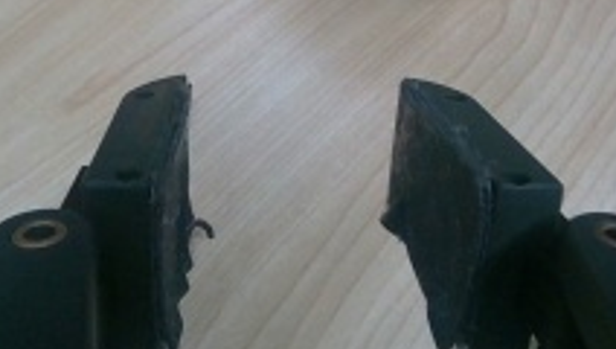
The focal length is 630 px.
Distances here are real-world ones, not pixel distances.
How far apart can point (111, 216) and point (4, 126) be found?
168mm

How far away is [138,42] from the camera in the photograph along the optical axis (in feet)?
0.775

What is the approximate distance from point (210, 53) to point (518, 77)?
0.382ft

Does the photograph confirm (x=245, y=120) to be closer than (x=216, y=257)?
No

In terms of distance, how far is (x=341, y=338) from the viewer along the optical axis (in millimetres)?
200

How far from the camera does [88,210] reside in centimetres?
7.5

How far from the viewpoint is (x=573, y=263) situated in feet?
0.240

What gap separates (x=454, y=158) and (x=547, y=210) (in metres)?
0.013

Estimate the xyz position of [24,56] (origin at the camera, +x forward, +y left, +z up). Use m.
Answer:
(0.229, 0.109, 0.045)

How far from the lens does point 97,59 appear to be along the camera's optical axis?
0.231 meters

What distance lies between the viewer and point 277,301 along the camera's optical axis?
0.666 ft

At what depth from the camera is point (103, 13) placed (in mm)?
240

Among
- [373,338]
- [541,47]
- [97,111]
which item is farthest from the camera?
[541,47]

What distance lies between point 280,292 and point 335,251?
0.022 m

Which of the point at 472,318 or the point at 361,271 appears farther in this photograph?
the point at 361,271

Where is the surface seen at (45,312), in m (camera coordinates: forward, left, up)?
(0.059, 0.025, -0.013)

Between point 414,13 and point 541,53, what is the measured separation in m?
0.051

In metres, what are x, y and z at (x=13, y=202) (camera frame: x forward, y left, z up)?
(0.207, 0.100, -0.010)

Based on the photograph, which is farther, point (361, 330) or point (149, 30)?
point (149, 30)

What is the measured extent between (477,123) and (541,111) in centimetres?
15.8

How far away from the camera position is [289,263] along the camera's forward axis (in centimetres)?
20.8

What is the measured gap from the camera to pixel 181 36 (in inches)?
9.39

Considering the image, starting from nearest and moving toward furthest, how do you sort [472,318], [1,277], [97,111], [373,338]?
[1,277] < [472,318] < [373,338] < [97,111]
